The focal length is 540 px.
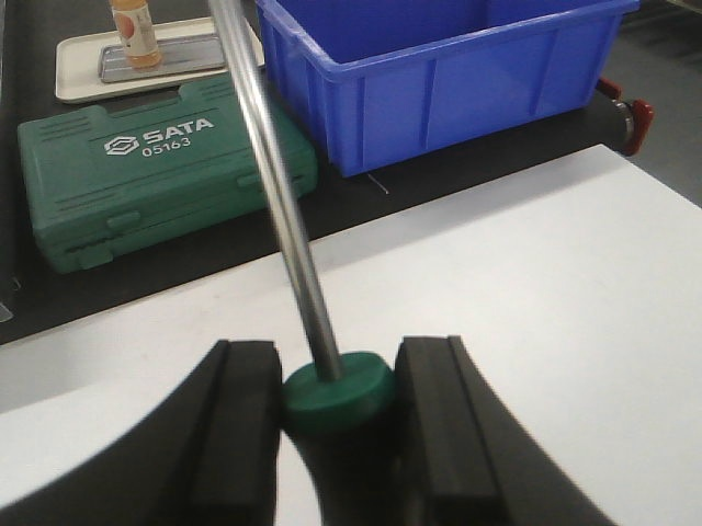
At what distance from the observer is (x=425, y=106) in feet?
2.377

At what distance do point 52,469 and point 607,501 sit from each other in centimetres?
50.3

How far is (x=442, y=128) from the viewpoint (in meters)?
0.767

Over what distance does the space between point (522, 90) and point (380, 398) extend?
765 mm

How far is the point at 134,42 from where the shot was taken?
3.187 ft

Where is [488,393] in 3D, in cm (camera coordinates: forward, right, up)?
(9.3, 2.5, -2.7)

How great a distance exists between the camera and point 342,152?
0.723 metres

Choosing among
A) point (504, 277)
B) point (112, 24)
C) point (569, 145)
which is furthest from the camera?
point (112, 24)

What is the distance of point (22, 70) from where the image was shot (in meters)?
1.014

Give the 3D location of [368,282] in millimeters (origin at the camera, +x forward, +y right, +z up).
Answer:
(668, 36, -55)

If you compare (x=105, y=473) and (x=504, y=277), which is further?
(x=504, y=277)

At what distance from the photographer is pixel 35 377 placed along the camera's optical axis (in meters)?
0.585

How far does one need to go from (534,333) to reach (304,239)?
54.3 cm

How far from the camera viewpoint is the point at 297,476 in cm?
50.1

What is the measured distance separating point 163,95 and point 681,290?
2.681 feet

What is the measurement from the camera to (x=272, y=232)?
711 millimetres

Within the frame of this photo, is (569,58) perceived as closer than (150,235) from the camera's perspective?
No

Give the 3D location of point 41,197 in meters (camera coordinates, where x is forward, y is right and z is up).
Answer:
(0.630, -0.344, 0.046)

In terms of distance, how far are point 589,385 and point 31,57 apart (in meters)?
1.110

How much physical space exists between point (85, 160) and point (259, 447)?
68.4 centimetres

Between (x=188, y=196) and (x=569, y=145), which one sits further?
(x=569, y=145)

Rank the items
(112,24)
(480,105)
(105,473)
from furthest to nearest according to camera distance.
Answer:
1. (112,24)
2. (480,105)
3. (105,473)

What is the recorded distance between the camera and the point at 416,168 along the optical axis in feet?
2.557
